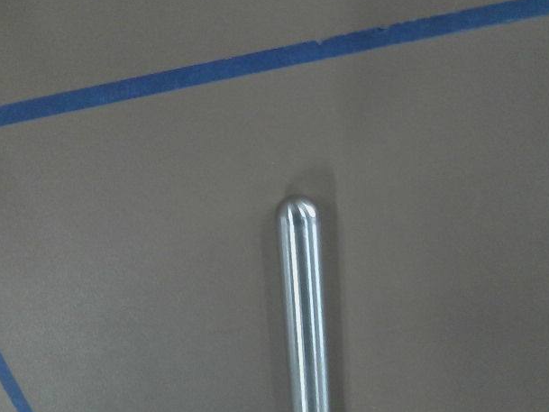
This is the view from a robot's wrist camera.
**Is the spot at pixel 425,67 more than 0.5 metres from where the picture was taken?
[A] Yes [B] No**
B

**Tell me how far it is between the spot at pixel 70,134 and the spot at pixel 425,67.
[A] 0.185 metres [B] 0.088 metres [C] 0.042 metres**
A

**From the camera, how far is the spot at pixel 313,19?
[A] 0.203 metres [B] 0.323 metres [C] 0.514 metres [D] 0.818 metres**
A

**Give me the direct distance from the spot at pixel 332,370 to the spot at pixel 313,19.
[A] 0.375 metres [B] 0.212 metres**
B

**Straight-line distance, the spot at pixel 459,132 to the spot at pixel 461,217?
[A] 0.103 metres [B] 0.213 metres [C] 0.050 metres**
C

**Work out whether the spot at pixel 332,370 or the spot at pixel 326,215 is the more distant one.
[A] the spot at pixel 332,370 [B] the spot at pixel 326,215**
A

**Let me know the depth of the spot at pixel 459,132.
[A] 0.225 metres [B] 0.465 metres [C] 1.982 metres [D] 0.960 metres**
A

